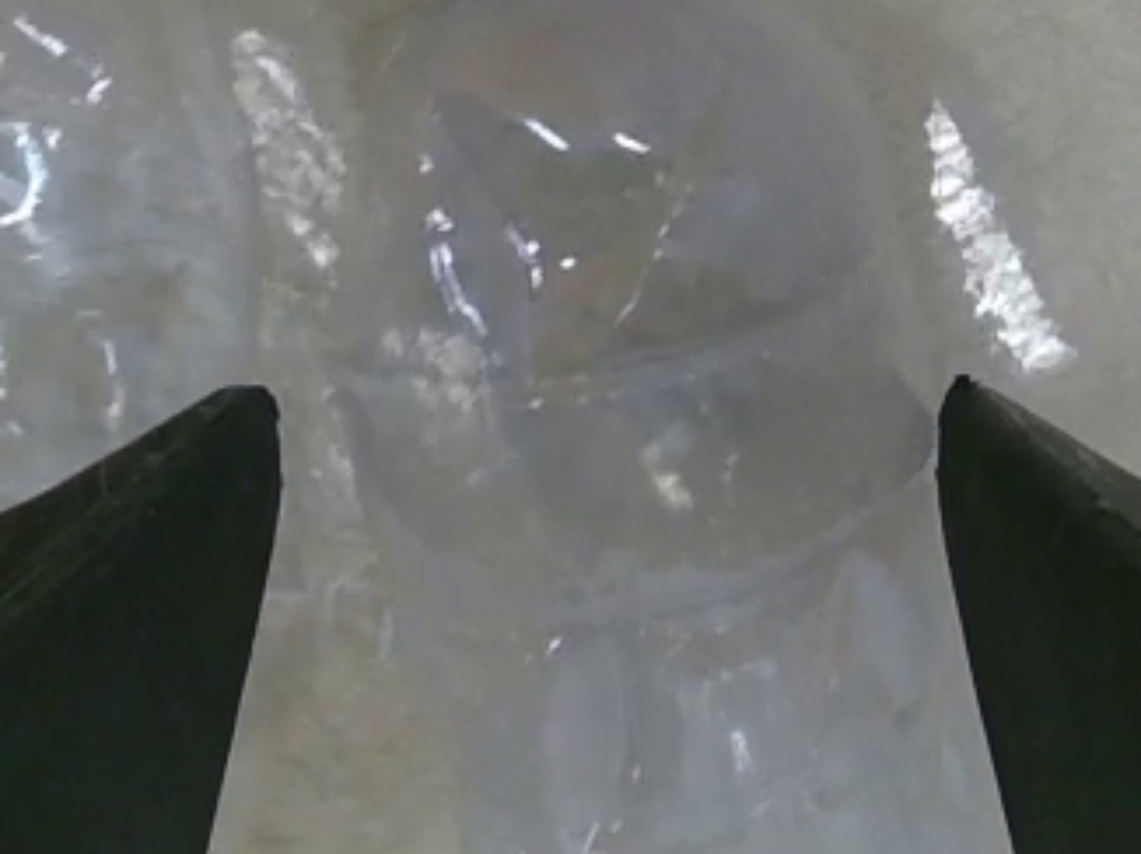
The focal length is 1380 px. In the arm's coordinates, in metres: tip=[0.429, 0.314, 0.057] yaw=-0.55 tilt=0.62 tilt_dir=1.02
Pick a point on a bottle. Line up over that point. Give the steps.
Bottle: at (631, 362)
Going straight down, the gripper lands at: (604, 366)
Gap right in the picture: about 0.003 m
Gap up in the picture: about 0.001 m
Picture right, in the arm's axes = (cos(yaw), sin(yaw)) = (cos(-0.55), sin(-0.55)) = (0.853, -0.523)
Picture up, in the arm's axes = (-sin(yaw), cos(yaw)) = (0.523, 0.853)
Move = gap right * picture right + gap up * picture up = 0.003 * (0.853, -0.523) + 0.001 * (0.523, 0.853) = (0.003, -0.001) m
New position = tip + move = (0.429, 0.314) + (0.003, -0.001) = (0.432, 0.313) m
Length of the move = sqrt(0.003^2 + (-0.001)^2) = 0.003 m
Already lined up (within 0.02 m)? 0.003 < 0.02, so yes
